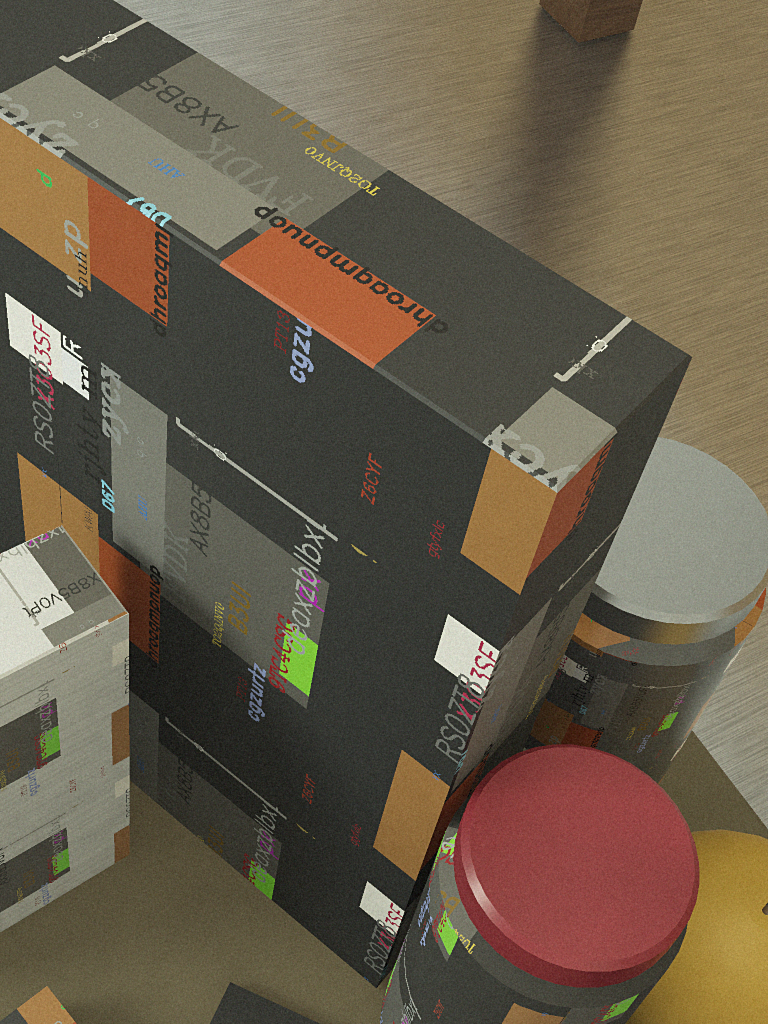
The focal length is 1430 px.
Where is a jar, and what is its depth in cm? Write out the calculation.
Position in the image: (549, 897)
Endpoints: (433, 864), (675, 956)
Size in pixels = √((675 − 433)² + (956 − 864)²) = 259 px
Actual size ≈ 6.9 cm
Distance = focal length × actual size ÷ size in pixels = 1430 × 6.9 ÷ 259 = 38.1 cm
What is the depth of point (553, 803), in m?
0.384
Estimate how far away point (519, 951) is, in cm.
36.2
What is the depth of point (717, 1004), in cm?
43.7
